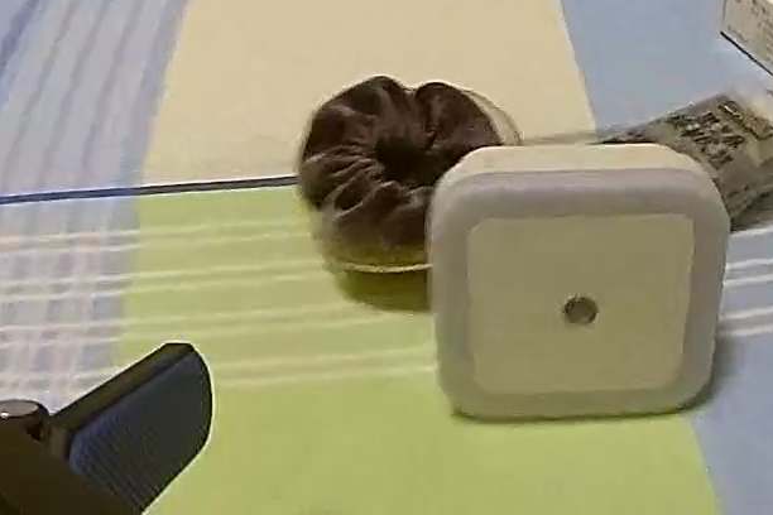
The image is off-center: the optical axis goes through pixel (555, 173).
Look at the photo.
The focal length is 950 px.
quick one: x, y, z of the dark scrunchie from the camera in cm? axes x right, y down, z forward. -3.4, 1.3, 25.2
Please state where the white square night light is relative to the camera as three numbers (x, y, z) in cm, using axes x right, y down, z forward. 1.2, 3.4, 20.2
